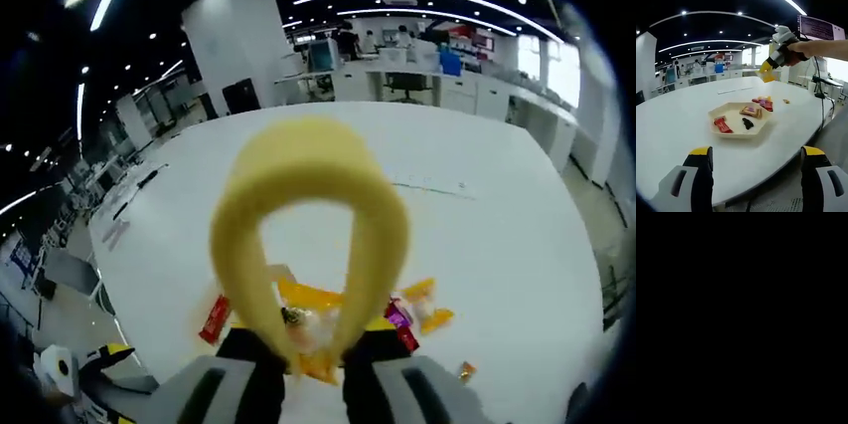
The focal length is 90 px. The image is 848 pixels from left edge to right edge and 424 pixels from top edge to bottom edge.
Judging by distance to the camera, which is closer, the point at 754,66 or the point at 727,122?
the point at 727,122

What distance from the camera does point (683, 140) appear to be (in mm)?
233

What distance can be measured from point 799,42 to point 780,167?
0.36 metres

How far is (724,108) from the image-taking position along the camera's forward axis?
0.37 metres

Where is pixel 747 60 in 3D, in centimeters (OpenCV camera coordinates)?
(28.2, -275.2, 514.9)

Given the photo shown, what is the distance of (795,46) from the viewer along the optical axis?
21.3 cm

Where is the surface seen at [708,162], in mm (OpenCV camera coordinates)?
(-36, 55, 77)

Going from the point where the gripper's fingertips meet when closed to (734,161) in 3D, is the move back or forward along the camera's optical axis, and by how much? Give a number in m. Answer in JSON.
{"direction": "forward", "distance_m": 0.059}

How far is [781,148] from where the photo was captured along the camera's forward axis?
0.20 metres

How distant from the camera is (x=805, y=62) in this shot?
3.47 metres

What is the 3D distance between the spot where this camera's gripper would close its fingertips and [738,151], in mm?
104

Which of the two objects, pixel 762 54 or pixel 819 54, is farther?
pixel 762 54

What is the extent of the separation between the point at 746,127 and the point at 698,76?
2329 mm

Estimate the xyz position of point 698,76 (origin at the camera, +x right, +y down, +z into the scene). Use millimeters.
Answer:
(-1128, -742, 2138)

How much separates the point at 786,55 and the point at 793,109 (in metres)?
0.25

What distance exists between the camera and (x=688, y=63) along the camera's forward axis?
5026 mm

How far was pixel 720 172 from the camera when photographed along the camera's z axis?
154mm

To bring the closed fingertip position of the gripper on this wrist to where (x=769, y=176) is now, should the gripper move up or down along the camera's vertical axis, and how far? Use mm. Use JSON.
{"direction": "down", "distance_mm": 88}

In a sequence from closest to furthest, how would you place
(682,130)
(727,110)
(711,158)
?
1. (711,158)
2. (682,130)
3. (727,110)

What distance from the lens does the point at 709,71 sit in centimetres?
235.7

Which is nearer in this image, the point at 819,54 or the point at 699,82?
the point at 819,54

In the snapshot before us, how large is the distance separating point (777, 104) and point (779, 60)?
0.791 ft

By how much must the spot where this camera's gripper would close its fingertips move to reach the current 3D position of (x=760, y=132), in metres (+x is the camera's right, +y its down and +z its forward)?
(0.038, 0.026, 0.144)

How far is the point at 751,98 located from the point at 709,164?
18.26 inches

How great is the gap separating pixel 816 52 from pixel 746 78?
1.07 m

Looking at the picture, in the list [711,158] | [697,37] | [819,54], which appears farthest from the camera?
[697,37]

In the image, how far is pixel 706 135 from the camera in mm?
261
